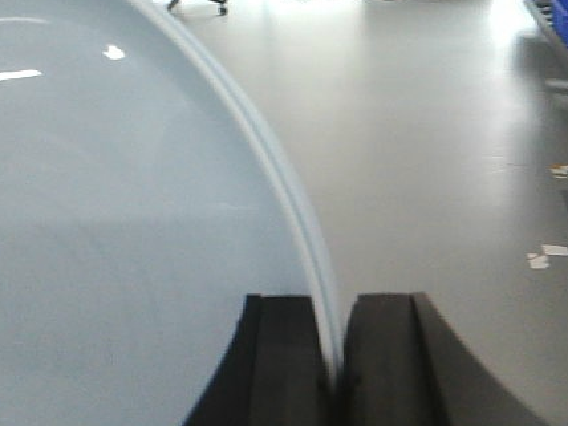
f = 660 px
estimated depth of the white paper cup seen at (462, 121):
white paper cup not found
pale blue-white plate position in the image:
(81, 238)
